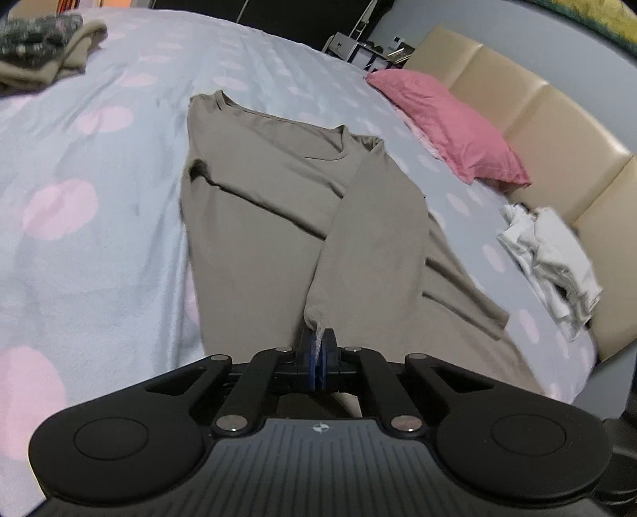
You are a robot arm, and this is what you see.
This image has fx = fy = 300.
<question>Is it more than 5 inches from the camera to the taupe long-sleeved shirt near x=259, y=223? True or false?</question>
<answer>true</answer>
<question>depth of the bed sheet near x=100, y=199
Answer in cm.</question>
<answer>18.9 centimeters</answer>
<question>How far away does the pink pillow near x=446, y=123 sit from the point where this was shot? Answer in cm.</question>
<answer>81.4 centimeters</answer>
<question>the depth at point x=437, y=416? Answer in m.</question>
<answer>0.066 meters</answer>
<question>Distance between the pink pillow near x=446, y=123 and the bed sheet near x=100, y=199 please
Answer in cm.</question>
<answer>94.3 centimeters</answer>
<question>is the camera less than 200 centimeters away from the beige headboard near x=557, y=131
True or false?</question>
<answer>true</answer>
